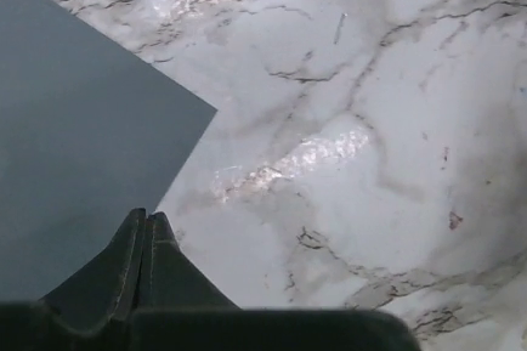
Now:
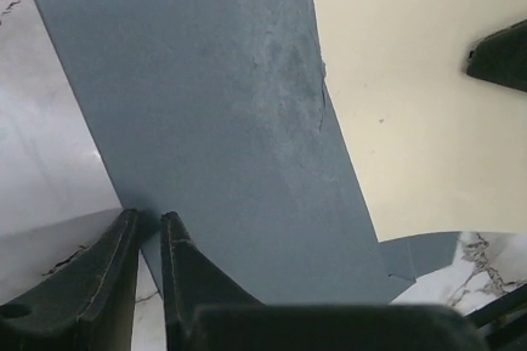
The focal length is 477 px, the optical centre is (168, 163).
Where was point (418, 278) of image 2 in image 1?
out of view
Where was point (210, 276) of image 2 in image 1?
on the gripper
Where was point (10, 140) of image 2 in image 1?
out of view
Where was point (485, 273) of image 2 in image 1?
out of view
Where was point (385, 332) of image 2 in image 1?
on the gripper
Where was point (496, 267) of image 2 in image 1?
out of view
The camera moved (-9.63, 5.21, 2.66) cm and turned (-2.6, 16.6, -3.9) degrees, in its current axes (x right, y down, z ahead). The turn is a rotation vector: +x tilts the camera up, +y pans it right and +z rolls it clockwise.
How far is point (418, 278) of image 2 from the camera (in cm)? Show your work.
Match in image 1: out of view, so can't triangulate
Depth ≈ 21.7 cm
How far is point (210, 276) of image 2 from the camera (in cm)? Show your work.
Match in image 1: it moves with the camera, so can't triangulate
Depth ≈ 9.2 cm
